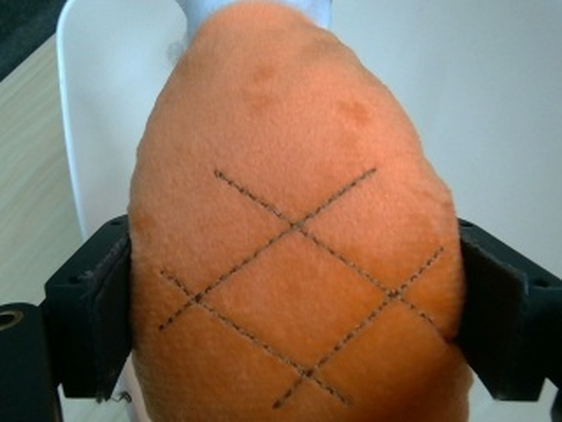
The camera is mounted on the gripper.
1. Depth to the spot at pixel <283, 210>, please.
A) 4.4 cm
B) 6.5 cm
B)
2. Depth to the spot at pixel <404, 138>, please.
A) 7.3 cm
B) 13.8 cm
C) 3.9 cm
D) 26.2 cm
A)
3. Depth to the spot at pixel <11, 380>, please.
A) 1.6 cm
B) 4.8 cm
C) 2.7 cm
B)
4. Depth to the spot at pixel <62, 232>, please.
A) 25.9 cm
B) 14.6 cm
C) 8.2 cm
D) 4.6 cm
A)
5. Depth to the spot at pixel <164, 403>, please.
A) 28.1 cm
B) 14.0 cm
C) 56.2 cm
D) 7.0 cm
D)
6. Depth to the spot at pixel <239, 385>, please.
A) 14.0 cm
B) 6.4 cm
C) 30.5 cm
B)
